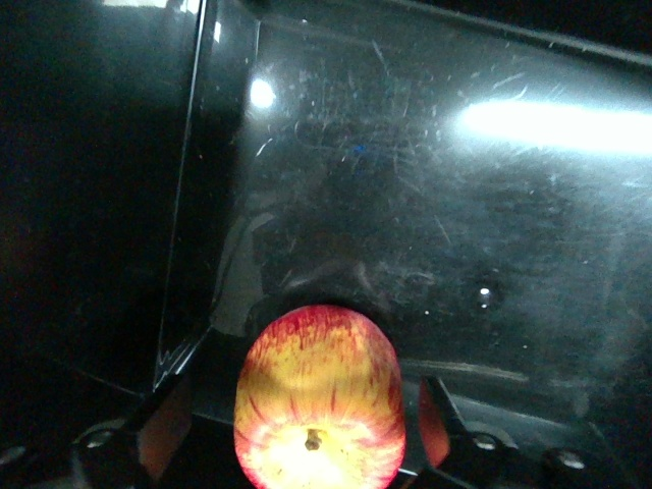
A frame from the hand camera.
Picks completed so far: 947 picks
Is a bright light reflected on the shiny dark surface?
Yes, it is.
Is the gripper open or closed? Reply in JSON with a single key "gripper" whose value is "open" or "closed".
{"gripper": "open"}
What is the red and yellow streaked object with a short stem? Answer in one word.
Apple
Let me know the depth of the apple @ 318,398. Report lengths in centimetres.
~13.3 centimeters
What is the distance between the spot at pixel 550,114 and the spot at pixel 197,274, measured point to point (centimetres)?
~17.2 centimeters
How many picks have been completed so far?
947 picks
